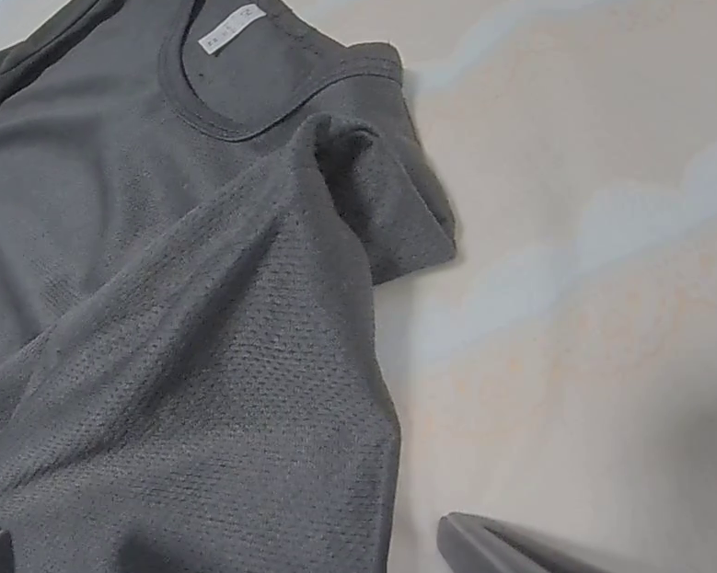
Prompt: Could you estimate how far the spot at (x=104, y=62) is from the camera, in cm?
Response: Somewhere near 25.1 cm.

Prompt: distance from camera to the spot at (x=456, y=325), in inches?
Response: Somewhere near 4.0 in.

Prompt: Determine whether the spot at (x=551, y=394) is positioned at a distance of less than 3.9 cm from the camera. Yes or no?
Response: no

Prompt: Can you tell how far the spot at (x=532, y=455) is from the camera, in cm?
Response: About 8.4 cm from the camera.

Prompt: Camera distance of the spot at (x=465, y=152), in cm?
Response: Approximately 12.3 cm.

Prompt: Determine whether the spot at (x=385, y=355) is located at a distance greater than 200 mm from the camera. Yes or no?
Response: no

